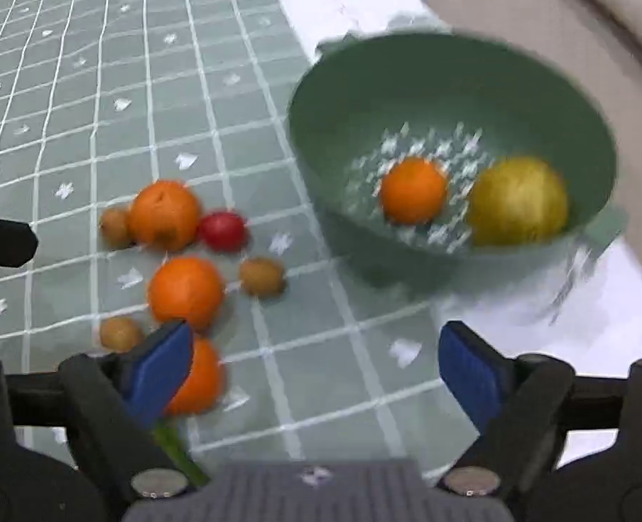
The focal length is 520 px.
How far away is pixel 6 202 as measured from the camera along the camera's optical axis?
36.6 centimetres

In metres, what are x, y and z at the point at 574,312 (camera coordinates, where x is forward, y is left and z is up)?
(0.304, -0.156, -0.035)

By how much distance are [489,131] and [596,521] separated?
0.362 meters

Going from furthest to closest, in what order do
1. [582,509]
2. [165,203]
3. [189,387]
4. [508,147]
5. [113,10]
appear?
[113,10] > [508,147] > [165,203] > [189,387] > [582,509]

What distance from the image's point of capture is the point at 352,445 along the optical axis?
265mm

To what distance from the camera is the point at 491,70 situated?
346 mm

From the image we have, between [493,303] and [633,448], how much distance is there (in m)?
0.258

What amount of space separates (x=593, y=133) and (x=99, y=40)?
18.93 inches

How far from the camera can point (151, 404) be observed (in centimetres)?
10.4

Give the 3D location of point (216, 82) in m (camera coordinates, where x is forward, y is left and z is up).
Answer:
(0.444, 0.092, 0.155)

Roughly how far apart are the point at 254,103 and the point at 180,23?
17.2 centimetres

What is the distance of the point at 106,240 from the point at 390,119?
218 mm

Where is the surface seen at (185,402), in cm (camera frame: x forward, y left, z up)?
(25.4, 6.7, -7.1)

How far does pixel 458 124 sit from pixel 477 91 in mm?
32

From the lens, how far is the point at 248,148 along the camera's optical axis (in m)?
0.394

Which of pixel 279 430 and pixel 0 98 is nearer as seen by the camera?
pixel 279 430

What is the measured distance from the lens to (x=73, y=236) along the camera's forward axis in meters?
0.346

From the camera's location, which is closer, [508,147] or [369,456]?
[369,456]

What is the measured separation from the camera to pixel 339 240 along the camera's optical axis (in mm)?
295

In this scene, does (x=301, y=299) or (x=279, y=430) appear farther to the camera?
(x=301, y=299)

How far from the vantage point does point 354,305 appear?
0.314m

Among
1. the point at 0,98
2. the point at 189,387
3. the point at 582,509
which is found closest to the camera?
the point at 582,509

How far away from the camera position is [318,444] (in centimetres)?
26.6
